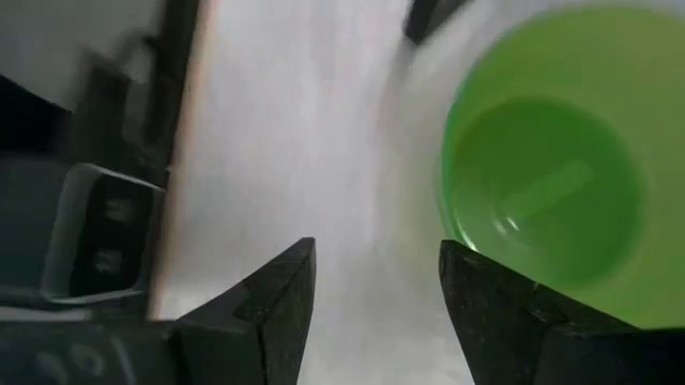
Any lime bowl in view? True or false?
true
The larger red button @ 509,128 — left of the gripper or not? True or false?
not in this picture
